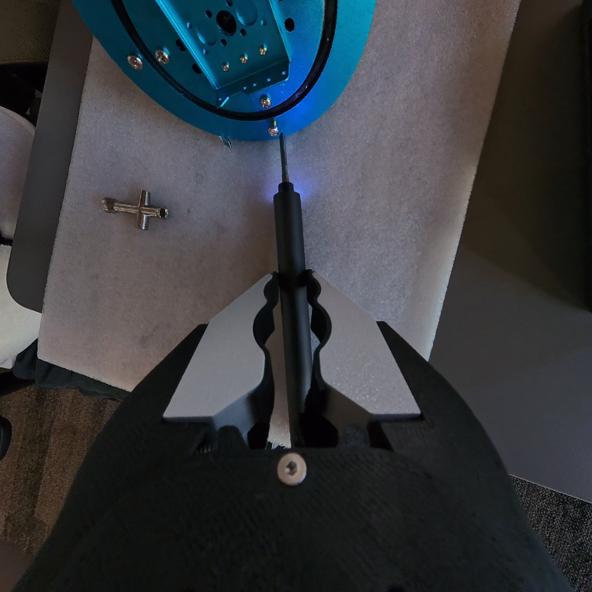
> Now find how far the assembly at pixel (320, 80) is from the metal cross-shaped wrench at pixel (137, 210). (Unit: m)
About 0.139 meters, straight-line.
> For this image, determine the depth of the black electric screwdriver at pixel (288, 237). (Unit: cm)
It's about 14.3 centimeters away.
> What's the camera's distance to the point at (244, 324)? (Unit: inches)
Approximately 3.7 inches.
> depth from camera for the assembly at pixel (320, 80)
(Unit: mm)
The depth is 127 millimeters.
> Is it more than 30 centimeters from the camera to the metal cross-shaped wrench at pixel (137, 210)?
No
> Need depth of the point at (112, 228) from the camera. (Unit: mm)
It's about 184 millimeters away.
